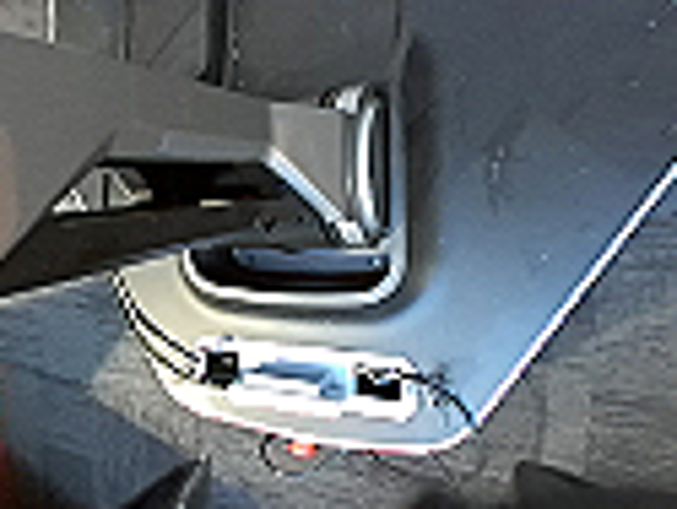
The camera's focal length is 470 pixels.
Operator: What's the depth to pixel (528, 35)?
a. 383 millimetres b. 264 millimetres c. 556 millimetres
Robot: a. 383 millimetres
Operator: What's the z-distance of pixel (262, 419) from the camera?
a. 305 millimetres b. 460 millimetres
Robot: b. 460 millimetres
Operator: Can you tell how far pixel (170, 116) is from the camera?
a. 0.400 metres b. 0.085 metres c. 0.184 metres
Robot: c. 0.184 metres
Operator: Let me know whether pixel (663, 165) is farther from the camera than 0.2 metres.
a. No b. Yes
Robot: b. Yes
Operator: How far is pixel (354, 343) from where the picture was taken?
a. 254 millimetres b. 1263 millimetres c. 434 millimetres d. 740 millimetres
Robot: c. 434 millimetres
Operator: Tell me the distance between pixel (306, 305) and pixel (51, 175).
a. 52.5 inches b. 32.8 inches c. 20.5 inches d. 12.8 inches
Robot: d. 12.8 inches
